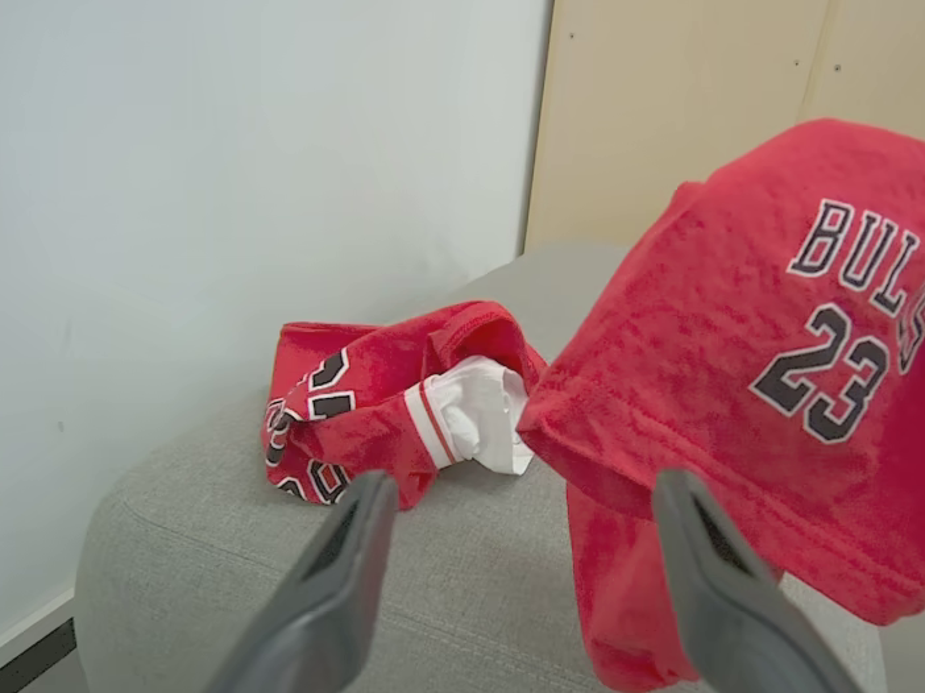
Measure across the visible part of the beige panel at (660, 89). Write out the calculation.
Actual size ≈ 55.3 cm
Edge pixels: (545, 76), (802, 107)
Size in the image = √((802 − 545)² + (107 − 76)²) = 259 px
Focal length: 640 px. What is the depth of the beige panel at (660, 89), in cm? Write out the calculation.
Depth = focal length × actual size / size in the image = 640 × 55.3 / 259 = 136.6 cm
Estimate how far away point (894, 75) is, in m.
1.30
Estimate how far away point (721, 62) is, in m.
1.30
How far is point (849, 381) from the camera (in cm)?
18.5
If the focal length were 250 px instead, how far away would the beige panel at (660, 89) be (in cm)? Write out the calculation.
Depth = focal length × actual size / size in the image = 250 × 55.3 / 259 = 53.4 cm
